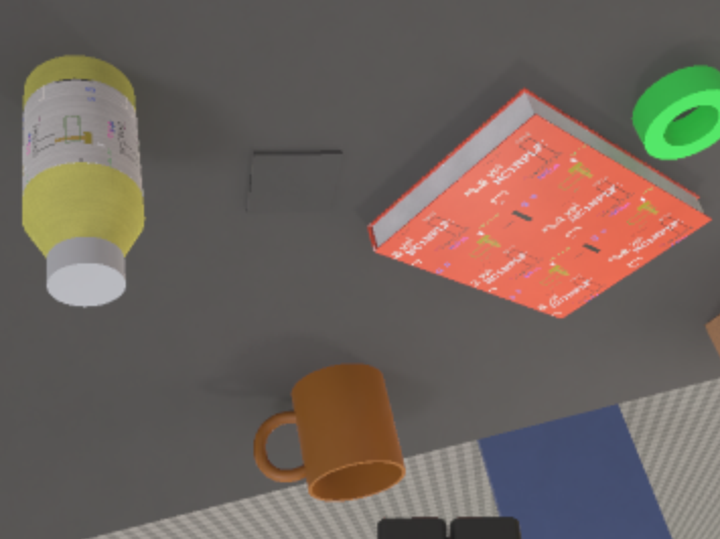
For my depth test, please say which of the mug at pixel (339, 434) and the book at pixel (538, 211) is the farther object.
The farther one is the mug.
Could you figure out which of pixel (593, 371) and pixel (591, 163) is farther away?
Pixel (593, 371).
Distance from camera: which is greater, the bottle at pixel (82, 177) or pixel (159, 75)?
Pixel (159, 75) is farther.
